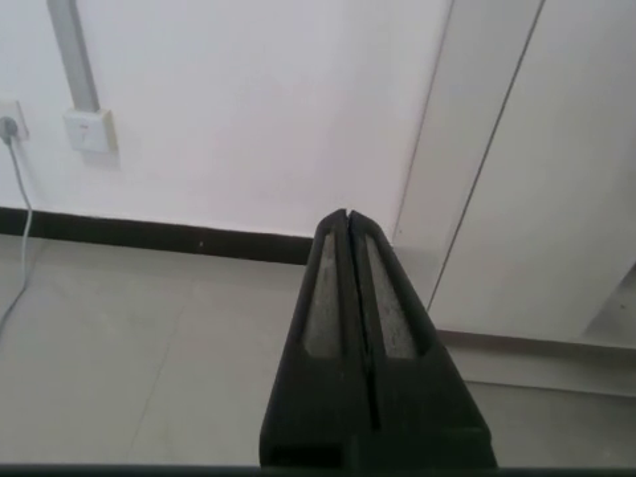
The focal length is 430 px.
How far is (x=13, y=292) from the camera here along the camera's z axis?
72.5 cm

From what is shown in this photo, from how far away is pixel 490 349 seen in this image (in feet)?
2.415

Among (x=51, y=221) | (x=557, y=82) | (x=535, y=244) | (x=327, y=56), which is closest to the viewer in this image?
(x=557, y=82)

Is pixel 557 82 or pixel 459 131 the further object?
pixel 459 131

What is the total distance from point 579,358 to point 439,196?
1.433ft

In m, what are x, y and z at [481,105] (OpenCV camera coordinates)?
(0.172, -0.140, 0.455)

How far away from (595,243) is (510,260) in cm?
9.8

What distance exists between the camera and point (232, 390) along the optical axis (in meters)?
0.645

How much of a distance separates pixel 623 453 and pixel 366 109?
0.668m

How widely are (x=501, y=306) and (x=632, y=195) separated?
20.3 centimetres

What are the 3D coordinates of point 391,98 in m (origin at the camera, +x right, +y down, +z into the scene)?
(0.112, -0.214, 0.663)

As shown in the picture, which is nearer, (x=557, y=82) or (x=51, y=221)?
(x=557, y=82)

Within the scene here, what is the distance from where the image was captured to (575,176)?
45.6 centimetres

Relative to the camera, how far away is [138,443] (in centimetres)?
57.6

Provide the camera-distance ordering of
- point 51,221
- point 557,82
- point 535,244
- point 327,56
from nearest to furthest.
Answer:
1. point 557,82
2. point 535,244
3. point 327,56
4. point 51,221

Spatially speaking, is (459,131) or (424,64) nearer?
(459,131)

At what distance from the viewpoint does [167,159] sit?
0.726m

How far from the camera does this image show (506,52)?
0.404 m

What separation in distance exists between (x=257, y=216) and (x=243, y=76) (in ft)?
0.816

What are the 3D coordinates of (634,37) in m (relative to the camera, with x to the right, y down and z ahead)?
(0.272, -0.173, 0.372)

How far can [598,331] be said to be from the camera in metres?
0.657

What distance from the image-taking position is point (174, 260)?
0.803 m

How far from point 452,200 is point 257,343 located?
0.387m
